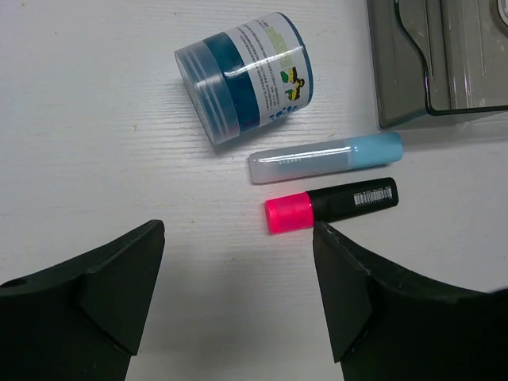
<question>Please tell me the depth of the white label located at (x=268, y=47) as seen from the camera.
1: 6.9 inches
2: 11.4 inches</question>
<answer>1</answer>
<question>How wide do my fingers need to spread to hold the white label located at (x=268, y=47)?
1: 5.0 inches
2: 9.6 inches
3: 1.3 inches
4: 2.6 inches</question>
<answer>3</answer>
